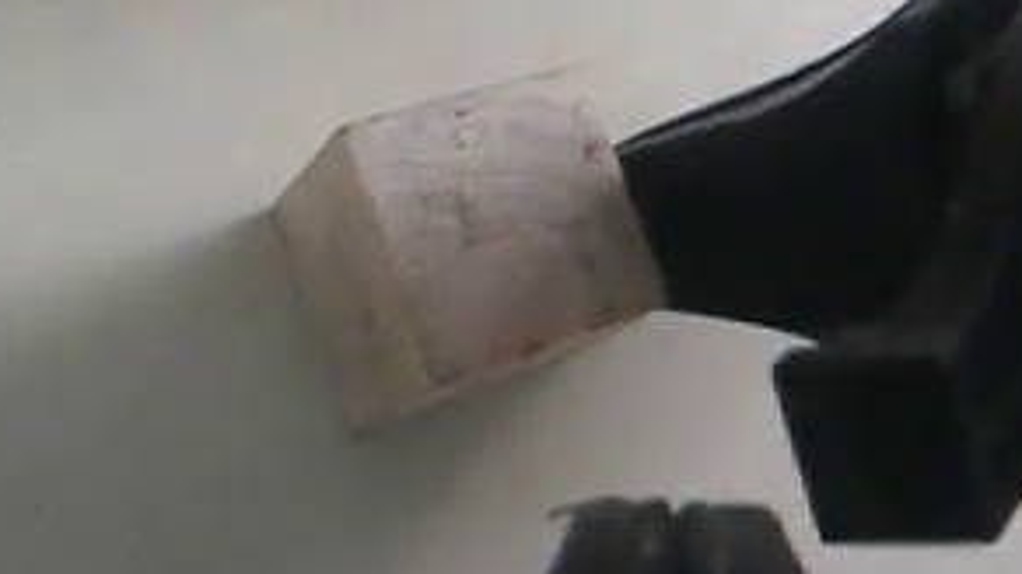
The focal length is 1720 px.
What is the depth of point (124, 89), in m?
0.265
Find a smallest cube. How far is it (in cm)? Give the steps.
Pixel: (463, 236)
Edges: (413, 109), (512, 371)
Size in the image = sqrt((512 - 413)**2 + (371 - 109)**2) = 280 px
Real size ~ 3.9 cm
Distance from the camera = focal length * real size / size in the image = 1720 * 3.9 / 280 = 24.0 cm
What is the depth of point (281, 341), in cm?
26.4
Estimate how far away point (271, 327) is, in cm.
26.4
